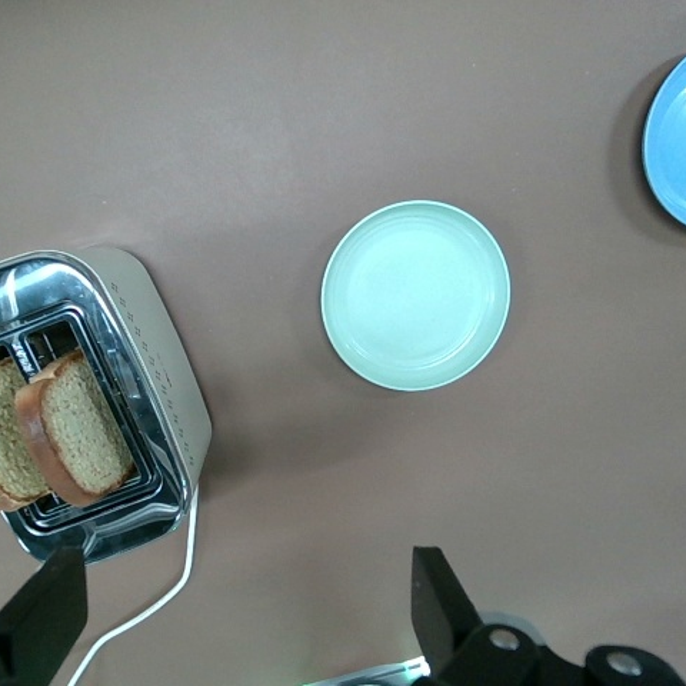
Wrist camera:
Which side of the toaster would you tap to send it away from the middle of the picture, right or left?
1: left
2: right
2
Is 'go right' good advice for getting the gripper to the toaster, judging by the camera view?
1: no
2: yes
1
